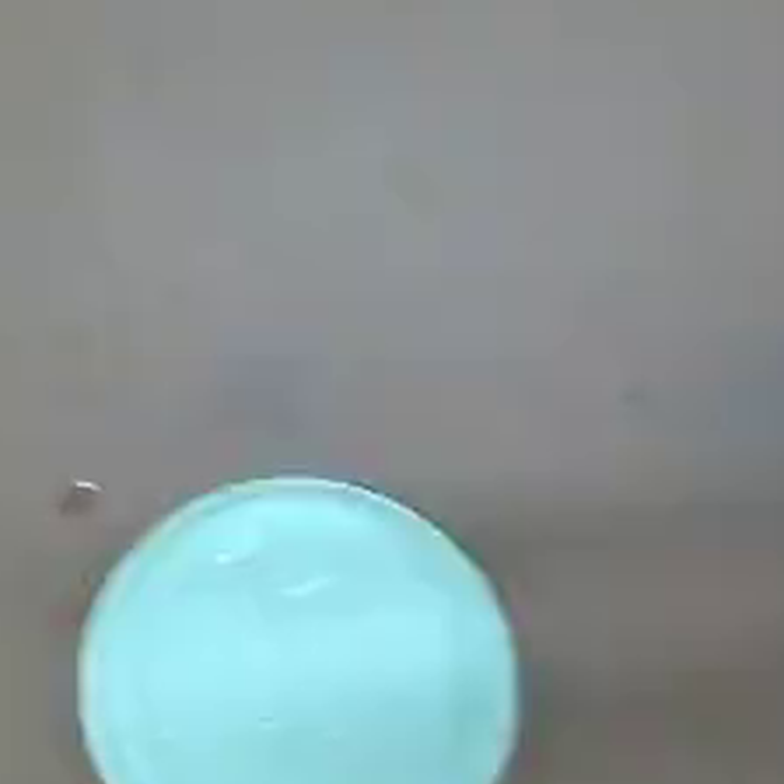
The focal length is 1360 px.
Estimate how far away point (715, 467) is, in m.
0.573
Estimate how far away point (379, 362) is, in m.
0.569
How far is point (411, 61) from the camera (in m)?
0.551
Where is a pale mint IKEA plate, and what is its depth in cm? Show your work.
Pixel: (295, 645)
Endpoints: (78, 689), (516, 689)
Apparent span = 516 - 78 = 438 px
Real span ≈ 18.6 cm
Depth = focal length · real span / apparent span = 1360 · 18.6 / 438 = 57.8 cm
